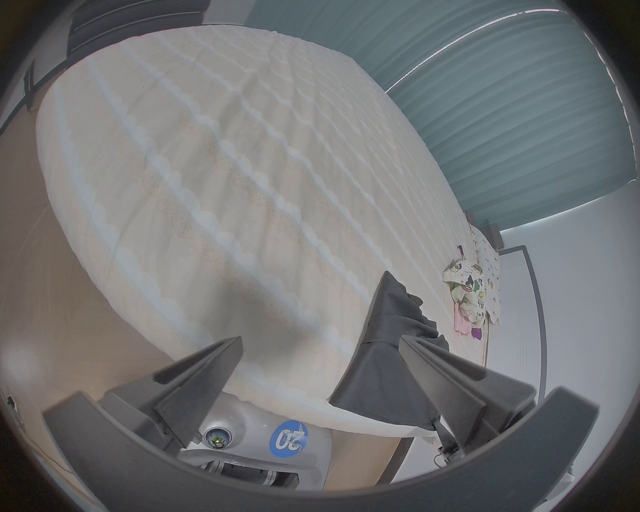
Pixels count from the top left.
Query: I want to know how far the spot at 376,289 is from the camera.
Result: ~24.8 centimetres
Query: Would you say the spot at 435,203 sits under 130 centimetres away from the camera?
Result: Yes
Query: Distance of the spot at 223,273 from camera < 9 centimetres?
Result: No
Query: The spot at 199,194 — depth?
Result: ~13.6 centimetres
